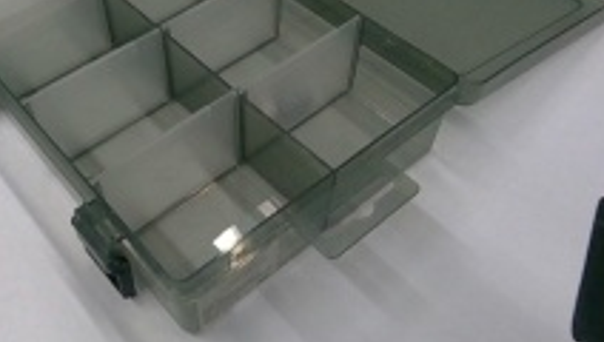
Question: Let me know the depth of pixel 115,129. Answer in centimetres. Don't use digits.
Answer: Twenty-six centimetres

Question: How far away does pixel 425,138 sit from the point where this was shot (centimetres)? Don't use digits.
Answer: Twenty-four centimetres

Question: Less than 40 centimetres from the camera: is that where pixel 132,289 is?
Answer: Yes

